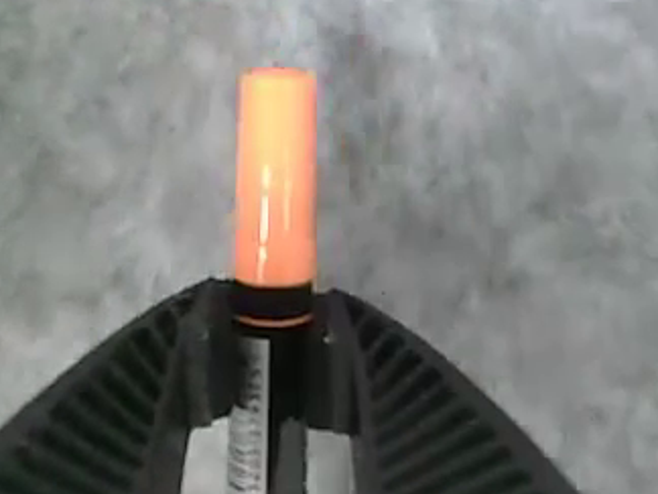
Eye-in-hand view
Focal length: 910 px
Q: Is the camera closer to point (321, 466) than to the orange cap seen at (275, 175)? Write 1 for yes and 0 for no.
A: 0
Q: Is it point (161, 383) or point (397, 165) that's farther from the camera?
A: Point (397, 165) is more distant.
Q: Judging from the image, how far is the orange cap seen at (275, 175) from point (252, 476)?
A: 39 mm or so.
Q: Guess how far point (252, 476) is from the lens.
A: 120 mm, roughly.
